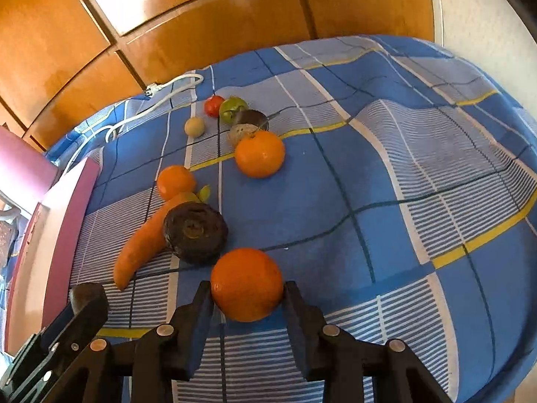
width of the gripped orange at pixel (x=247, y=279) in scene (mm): 35
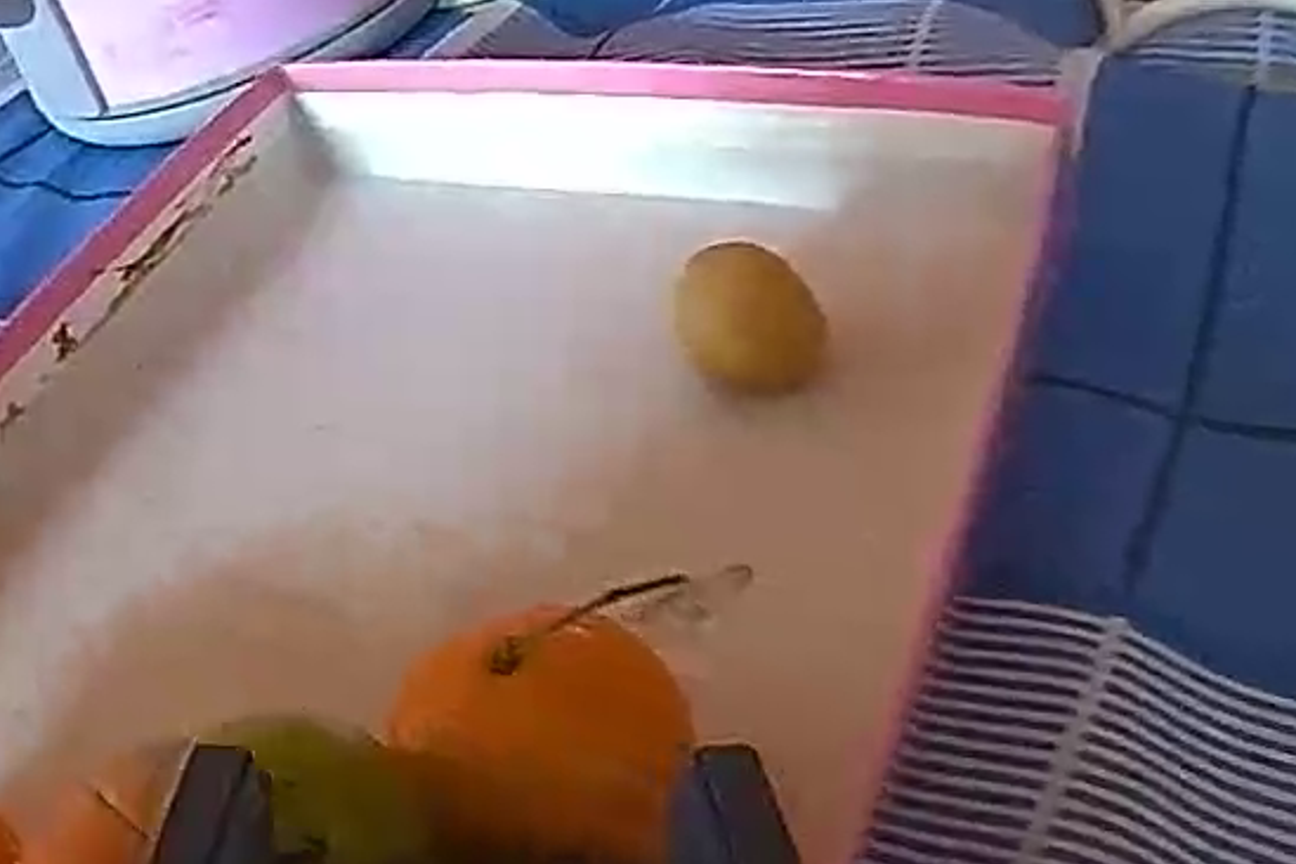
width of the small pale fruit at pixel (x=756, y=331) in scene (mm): 26
